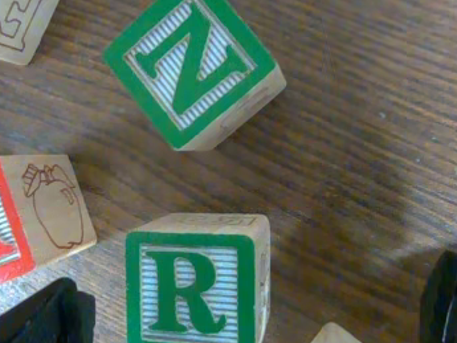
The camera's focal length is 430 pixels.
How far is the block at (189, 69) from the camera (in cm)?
9.5
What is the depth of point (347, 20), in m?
0.121
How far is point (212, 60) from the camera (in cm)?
9.5
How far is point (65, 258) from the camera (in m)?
0.136
